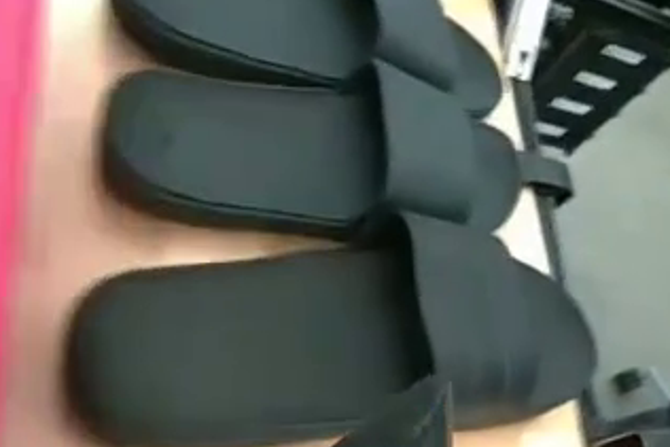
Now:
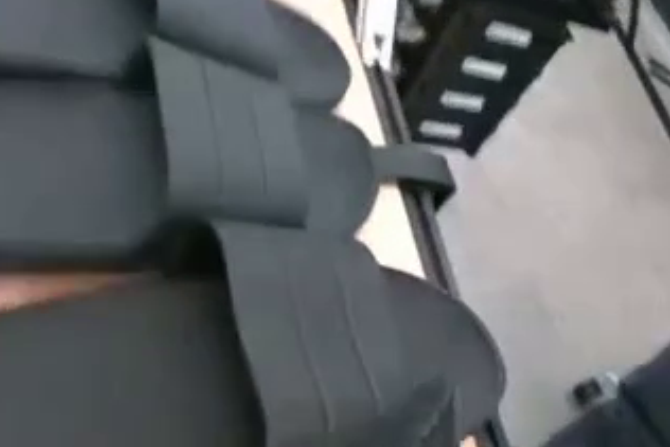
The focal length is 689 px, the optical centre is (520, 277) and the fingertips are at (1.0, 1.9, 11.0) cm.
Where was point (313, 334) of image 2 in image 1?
[472, 310]
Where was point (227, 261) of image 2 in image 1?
[413, 245]
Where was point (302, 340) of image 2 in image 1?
[464, 313]
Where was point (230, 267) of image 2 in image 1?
[414, 250]
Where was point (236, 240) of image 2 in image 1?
[418, 228]
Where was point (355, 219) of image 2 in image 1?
[500, 217]
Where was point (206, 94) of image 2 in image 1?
[413, 108]
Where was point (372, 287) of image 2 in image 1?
[508, 276]
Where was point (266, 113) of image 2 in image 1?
[452, 125]
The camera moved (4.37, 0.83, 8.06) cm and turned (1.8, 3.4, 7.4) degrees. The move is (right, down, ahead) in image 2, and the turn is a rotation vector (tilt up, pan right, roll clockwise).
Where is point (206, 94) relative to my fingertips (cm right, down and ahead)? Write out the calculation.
Same point in image 1: (413, 108)
Lens distortion: small
Without the rotation = (413, 108) rotated by (-1.8, -3.4, -7.4) degrees = (352, 147)
Shift in x = 352 − 206 = 146 px
Pixels from centre = 352 − 520 = -168 px
Depth = (focal length × move right − pixels from centre × move ahead) ÷ shift = (689 × 4.37 − (-168) × 8.06) ÷ 146 = (3010.93 − (-1354.08)) ÷ 146 = 4365.01 ÷ 146 = 29.9 cm
Right of the camera ≈ -13.8 cm
Down from the camera ≈ -8.0 cm
From the fingertips = (right, down, depth) − fingertips = (-13.8, -8.0, 29.9) − (1.0, 1.9, 11.0) = (-14.8, -9.9, 18.9) cm
If I closed now, would that point be between the fingertips? no
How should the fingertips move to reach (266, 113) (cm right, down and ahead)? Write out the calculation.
Same point in image 1: (452, 125)
Lens distortion: small
Without the rotation = (452, 125) rotated by (-1.8, -3.4, -7.4) degrees = (393, 159)
Shift in x = 393 − 266 = 127 px
Pixels from centre = 393 − 520 = -127 px
Depth = (focal length × move right − pixels from centre × move ahead) ÷ shift = (689 × 4.37 − (-127) × 8.06) ÷ 127 = (3010.93 − (-1023.62)) ÷ 127 = 4034.55 ÷ 127 = 31.8 cm
Right of the camera = (x − centre x) × depth ÷ focal length = (266 − 520) × 31.8 ÷ 689 = -11.7 cm
Down from the camera = (y − centre y) × depth ÷ focal length = (113 − 277) × 31.8 ÷ 689 = -7.6 cm
From the fingertips = (right, down, depth) − fingertips = (-11.7, -7.6, 31.8) − (1.0, 1.9, 11.0) = (-12.7, -9.5, 20.8) cm
If I closed now, would that point be between the fingertips? no
